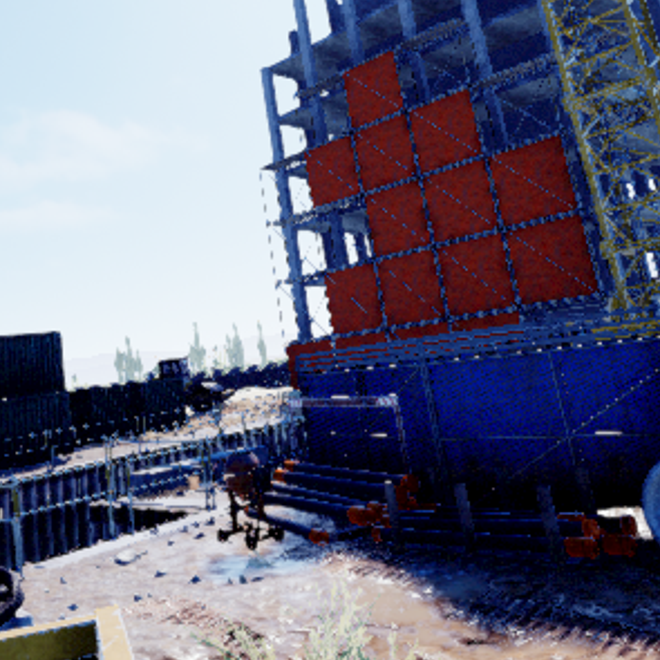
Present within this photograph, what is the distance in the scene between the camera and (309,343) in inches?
1833

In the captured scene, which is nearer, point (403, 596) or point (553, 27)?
point (403, 596)

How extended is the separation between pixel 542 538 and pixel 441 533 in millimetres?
1277

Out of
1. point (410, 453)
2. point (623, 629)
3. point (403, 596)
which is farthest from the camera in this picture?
point (410, 453)

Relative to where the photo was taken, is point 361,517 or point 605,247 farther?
point 605,247

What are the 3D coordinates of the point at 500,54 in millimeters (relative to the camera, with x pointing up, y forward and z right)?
(17140, 43493, 10292)

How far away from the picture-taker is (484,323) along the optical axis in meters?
39.2

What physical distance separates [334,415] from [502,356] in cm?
427

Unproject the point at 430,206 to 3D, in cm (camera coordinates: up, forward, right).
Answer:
(716, 4045, 537)

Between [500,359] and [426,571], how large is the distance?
3.24m

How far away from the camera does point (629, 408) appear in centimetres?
1022

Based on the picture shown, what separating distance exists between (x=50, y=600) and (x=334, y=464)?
615 centimetres

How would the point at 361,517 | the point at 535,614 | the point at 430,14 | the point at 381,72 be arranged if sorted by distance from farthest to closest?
the point at 430,14 → the point at 381,72 → the point at 361,517 → the point at 535,614

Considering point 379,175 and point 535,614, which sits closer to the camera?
point 535,614

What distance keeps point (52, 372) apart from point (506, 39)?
3176 centimetres

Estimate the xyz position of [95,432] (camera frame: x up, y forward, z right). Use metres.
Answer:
(-4.42, 32.75, -10.81)

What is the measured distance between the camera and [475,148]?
38496 millimetres

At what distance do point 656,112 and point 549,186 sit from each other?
13.5 m

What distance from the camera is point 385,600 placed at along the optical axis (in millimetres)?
8818

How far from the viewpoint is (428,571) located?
961 cm

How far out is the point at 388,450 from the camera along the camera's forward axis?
517 inches

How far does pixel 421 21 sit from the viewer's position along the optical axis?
4626cm

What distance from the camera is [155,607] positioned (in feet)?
29.3
